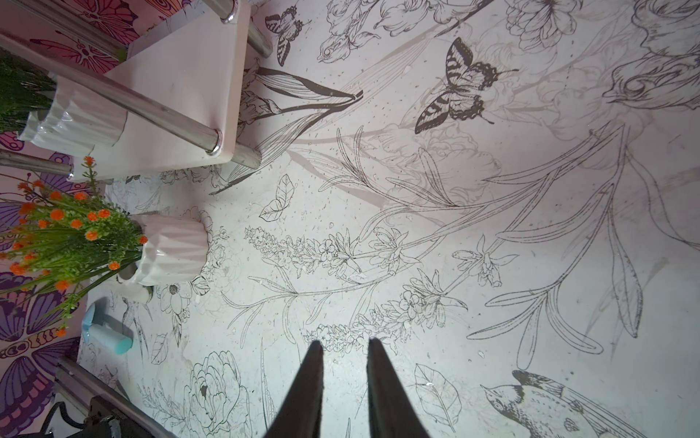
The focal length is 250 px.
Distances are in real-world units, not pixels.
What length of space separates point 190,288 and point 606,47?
1.723ft

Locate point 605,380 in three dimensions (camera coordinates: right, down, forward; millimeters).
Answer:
(174, 103, 163)

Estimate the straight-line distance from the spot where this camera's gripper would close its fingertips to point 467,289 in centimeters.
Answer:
15.3

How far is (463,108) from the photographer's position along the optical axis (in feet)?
0.74

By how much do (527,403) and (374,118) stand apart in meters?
0.26

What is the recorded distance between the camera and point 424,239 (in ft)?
0.75

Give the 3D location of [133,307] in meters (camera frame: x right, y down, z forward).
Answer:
(-0.385, 0.159, 0.452)

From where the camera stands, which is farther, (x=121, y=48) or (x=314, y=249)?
(x=121, y=48)

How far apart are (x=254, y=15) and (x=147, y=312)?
497 millimetres

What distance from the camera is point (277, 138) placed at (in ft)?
1.09

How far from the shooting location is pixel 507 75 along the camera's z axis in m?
0.21

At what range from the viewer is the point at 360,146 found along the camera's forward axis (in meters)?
0.27

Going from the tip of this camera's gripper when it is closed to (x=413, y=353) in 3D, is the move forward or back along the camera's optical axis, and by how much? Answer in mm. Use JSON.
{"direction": "forward", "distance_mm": 126}

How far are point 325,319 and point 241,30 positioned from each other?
1.095ft

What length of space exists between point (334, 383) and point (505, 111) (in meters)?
0.29

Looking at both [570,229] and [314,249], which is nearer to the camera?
[570,229]

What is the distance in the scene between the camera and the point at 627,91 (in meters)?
0.18

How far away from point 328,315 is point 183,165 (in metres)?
0.26

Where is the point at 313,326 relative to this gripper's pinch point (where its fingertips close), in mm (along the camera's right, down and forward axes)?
(-33, 63, 176)

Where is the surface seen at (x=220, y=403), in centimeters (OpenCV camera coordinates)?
(-16.1, 23.0, 32.2)

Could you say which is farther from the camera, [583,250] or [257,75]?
[257,75]

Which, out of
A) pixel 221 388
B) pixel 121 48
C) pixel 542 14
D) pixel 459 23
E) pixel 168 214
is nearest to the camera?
pixel 542 14

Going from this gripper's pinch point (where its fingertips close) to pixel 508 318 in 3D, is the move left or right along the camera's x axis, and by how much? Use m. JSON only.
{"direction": "right", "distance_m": 0.128}

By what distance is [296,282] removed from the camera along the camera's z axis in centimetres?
28.9

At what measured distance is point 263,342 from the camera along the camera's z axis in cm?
30.0

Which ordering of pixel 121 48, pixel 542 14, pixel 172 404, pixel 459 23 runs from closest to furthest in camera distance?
pixel 542 14, pixel 459 23, pixel 172 404, pixel 121 48

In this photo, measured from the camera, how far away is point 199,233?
368mm
